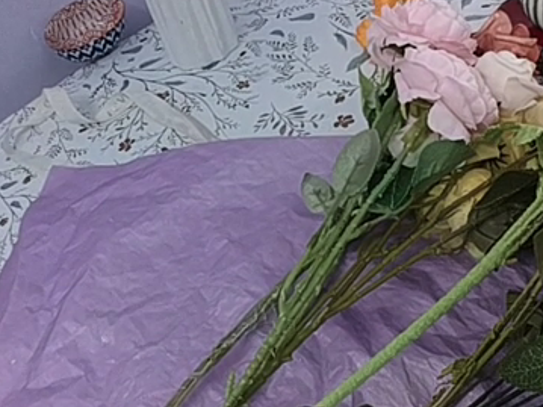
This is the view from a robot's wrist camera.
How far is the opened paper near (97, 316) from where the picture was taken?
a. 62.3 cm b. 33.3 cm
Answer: b. 33.3 cm
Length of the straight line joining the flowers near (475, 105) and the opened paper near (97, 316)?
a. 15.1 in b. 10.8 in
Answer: b. 10.8 in
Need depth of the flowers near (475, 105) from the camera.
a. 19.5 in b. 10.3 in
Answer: b. 10.3 in
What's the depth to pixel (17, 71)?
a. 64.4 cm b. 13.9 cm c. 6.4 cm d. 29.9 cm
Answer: a. 64.4 cm
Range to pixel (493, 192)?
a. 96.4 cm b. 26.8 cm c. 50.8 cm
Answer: b. 26.8 cm
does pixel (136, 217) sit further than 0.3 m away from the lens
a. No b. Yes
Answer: b. Yes
